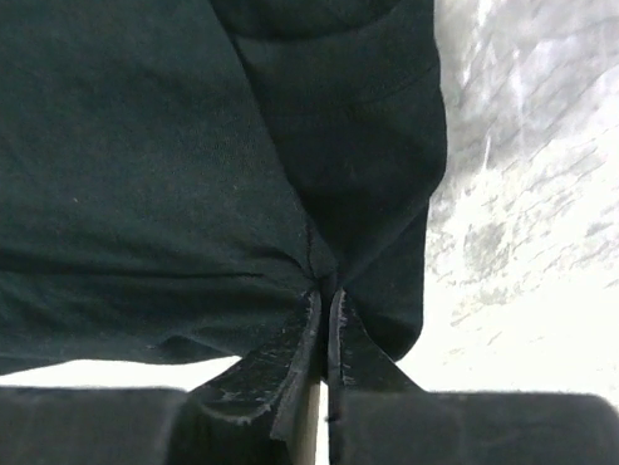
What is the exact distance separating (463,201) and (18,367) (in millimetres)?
194

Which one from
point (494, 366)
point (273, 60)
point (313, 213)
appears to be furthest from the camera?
point (494, 366)

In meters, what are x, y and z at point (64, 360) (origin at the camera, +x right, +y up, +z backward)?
(-0.100, -0.052, -0.207)

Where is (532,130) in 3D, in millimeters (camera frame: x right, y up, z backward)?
(77, 35, -164)

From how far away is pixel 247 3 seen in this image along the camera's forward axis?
145mm

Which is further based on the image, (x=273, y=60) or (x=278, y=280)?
(x=278, y=280)

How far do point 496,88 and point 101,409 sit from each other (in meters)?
0.16

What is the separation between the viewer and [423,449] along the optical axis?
0.03 m

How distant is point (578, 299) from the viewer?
0.20 m

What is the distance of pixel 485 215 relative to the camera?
181 mm

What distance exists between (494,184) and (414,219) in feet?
0.10

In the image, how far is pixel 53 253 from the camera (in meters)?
0.18

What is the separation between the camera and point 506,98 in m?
0.16

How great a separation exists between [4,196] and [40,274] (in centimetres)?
3.1

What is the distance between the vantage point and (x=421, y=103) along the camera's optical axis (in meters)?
0.16

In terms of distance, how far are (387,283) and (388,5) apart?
0.314 feet

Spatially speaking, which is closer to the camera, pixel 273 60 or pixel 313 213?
pixel 273 60

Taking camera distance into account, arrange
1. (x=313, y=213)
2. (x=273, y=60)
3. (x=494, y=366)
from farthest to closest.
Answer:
(x=494, y=366) > (x=313, y=213) > (x=273, y=60)

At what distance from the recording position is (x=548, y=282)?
7.71 inches

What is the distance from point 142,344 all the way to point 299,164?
96 mm

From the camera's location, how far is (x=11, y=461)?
0.03 meters

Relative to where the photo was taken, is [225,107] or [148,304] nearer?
[225,107]

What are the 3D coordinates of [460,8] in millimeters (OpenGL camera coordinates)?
(45, 67, -145)
